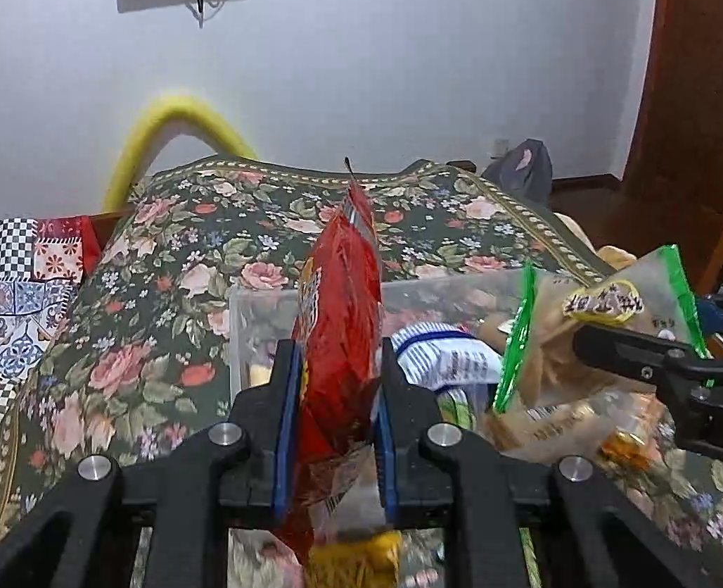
How far away does the bed at x=169, y=295 sit from the point where this was shot?
~41 cm
How far does the spot at pixel x=608, y=217 lie from the point of view of this shot?
~185 cm
Compute the depth of the spot at pixel x=150, y=79 in camera coordinates.
~110 cm
the small yellow packet at x=354, y=564 or the spot at pixel x=284, y=313 nearer to camera
the small yellow packet at x=354, y=564
what depth is the red snack packet at x=340, y=322 at
~10 cm
